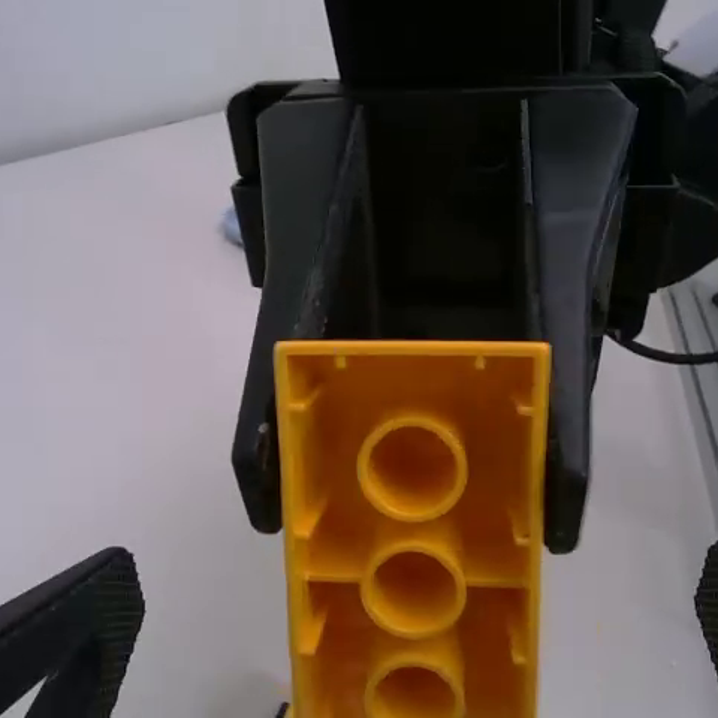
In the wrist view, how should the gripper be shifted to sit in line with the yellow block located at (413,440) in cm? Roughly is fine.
Roughly 0 cm to the left and 3 cm up.

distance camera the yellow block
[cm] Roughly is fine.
It's roughly 8 cm from the lens.

